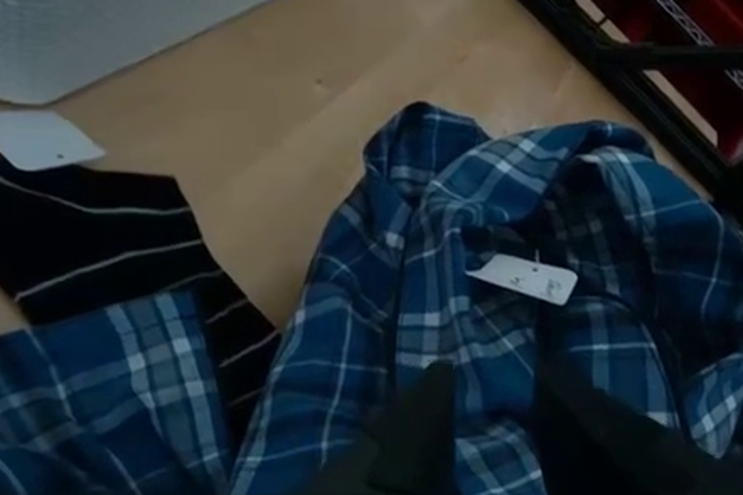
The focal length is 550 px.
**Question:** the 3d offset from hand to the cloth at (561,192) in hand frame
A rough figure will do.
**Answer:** 4 centimetres to the right, 1 centimetre up and 16 centimetres forward in the gripper frame.

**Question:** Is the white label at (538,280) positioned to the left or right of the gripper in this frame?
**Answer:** Right, no doubt.

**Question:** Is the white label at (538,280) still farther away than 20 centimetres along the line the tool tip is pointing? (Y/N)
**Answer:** N.

